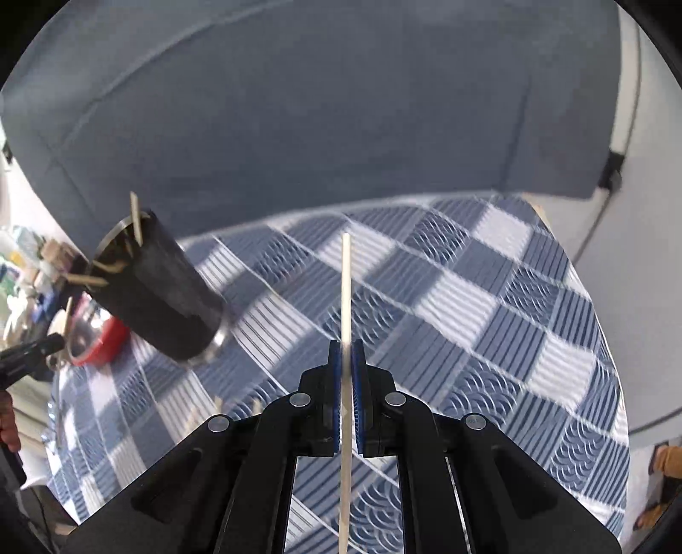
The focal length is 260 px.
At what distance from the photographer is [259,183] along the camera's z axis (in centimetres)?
34.0

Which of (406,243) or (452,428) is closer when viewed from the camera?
(452,428)

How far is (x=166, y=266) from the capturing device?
0.20 metres

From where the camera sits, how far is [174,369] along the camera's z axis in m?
0.27

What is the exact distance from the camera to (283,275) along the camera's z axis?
1.083 ft

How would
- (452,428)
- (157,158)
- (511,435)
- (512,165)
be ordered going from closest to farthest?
(452,428) < (511,435) < (157,158) < (512,165)

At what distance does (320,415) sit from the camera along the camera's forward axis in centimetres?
7.1

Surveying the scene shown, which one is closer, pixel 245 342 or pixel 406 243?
pixel 245 342

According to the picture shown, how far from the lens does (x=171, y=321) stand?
0.705ft

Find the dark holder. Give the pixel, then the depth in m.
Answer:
(158, 286), 0.191 m

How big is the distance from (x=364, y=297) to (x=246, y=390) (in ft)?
0.54

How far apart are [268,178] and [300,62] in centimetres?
16.8

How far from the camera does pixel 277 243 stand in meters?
0.37

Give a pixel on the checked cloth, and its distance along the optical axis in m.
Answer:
(512,320), 0.241 m

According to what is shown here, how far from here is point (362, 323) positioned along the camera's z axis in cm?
27.4

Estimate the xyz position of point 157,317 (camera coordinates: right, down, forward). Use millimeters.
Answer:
(-171, 32, 202)

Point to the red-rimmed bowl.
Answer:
[94, 337]

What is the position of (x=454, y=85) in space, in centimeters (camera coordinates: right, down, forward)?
(13.3, -23.2, 22.1)

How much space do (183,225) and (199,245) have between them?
0.158 feet

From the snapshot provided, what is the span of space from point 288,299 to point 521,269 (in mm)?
294
